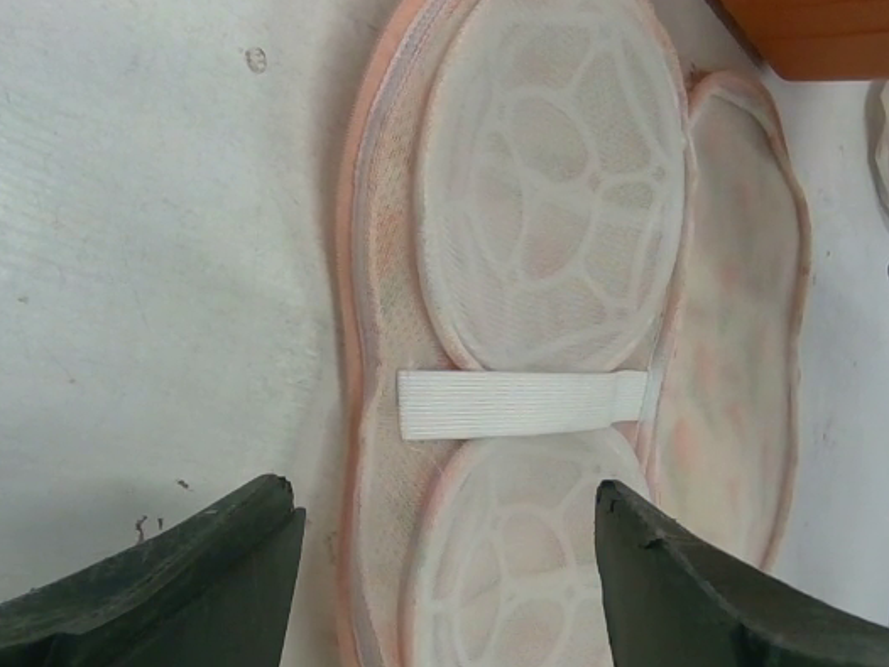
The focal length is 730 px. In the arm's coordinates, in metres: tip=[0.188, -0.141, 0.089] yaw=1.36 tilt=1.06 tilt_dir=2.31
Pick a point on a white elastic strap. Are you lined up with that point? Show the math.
White elastic strap: pixel (453, 404)
Where the gripper would land if lowered vertically: (240, 448)
Gap right in the picture ≈ 0.071 m
Gap up in the picture ≈ 0.009 m
Picture right, in the arm's axes = (cos(yaw), sin(yaw)) = (cos(1.36), sin(1.36)) = (0.209, 0.978)
Picture up, in the arm's axes = (-sin(yaw), cos(yaw)) = (-0.978, 0.209)
Move = gap right × picture right + gap up × picture up = 0.071 × (0.209, 0.978) + 0.009 × (-0.978, 0.209) = (0.006, 0.071) m
Goal = tip + move = (0.188, -0.141) + (0.006, 0.071) = (0.194, -0.070) m
Distance to move = √(0.006² + 0.071²) = 0.071 m
Lined up (within 0.02 m)? 0.071 ≥ 0.02, so no
